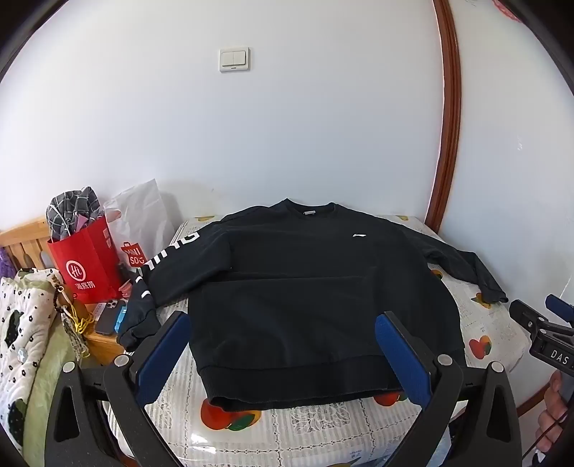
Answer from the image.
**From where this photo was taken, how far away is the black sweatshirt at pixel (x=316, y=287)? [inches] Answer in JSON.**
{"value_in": 16.6}

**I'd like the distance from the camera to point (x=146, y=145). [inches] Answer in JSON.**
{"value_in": 22.3}

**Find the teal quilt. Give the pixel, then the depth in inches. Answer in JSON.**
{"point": null, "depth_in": null}

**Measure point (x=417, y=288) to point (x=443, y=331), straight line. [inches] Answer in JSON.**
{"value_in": 4.8}

